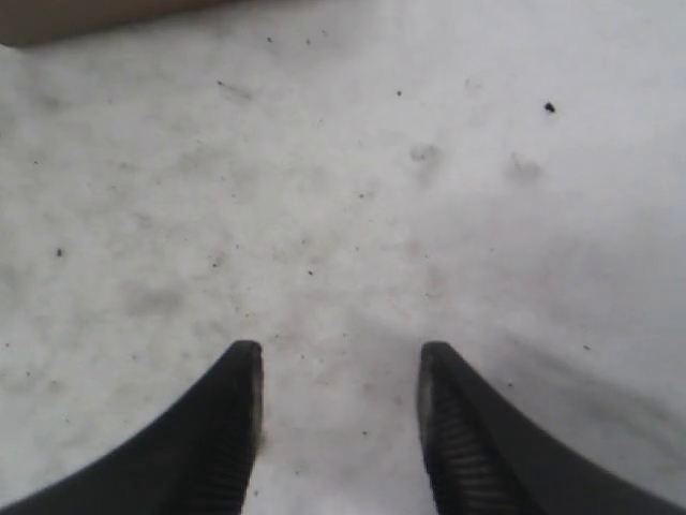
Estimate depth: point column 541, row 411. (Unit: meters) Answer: 0.169 m
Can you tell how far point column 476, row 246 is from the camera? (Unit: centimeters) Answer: 17.7 cm
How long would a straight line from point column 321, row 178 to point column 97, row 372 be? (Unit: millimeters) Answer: 110 mm
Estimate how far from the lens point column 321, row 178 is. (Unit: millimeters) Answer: 188 mm
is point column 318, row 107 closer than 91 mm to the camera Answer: no
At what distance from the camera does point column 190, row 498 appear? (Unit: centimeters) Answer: 6.6 cm
